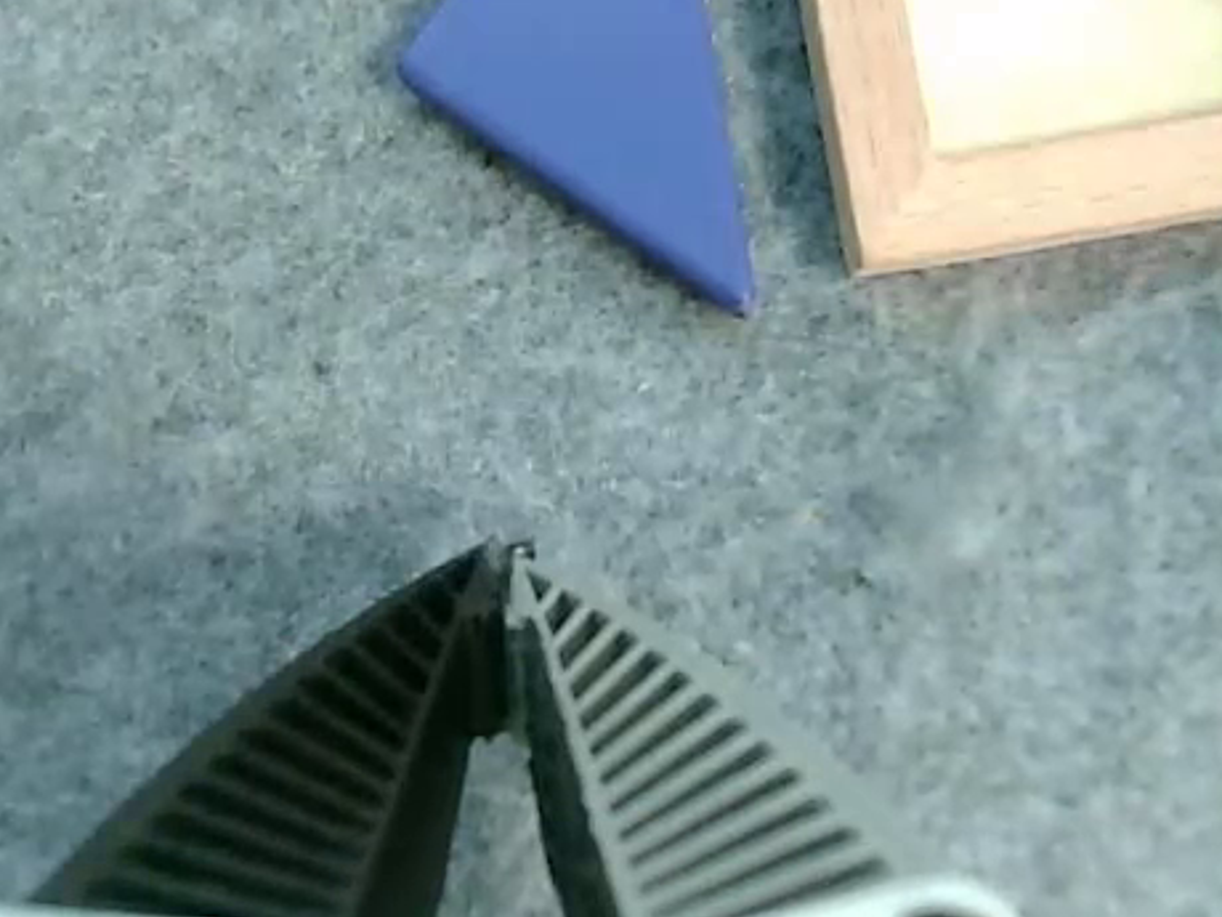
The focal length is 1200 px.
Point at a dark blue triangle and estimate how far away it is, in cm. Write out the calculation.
Position in the image: (614, 54)
Edge pixels: (410, 86), (711, 31)
Apparent span = √((711 - 410)² + (86 - 31)²) = 306 px
Actual span ≈ 3.3 cm
Distance from the camera = focal length × actual span / apparent span = 1200 × 3.3 / 306 = 12.9 cm
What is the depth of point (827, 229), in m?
0.13
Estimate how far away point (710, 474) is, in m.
0.13
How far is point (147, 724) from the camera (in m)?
0.14
